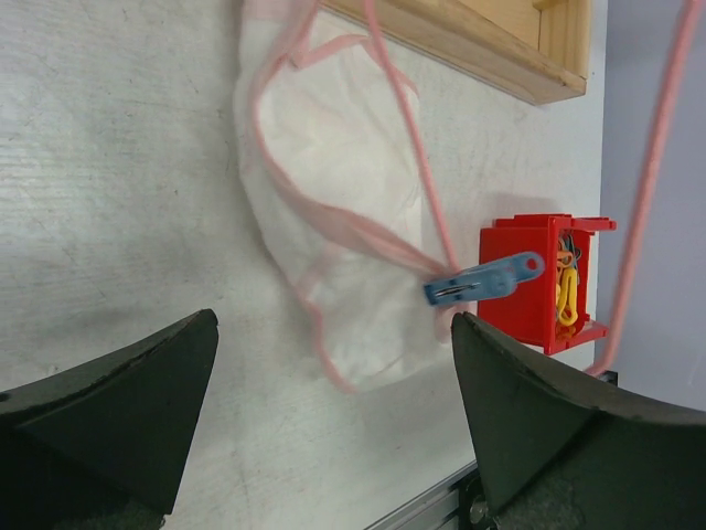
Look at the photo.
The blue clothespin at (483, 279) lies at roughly 187 mm from the camera.
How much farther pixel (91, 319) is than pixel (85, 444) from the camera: 137 mm.
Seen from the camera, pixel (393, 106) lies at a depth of 336 mm.
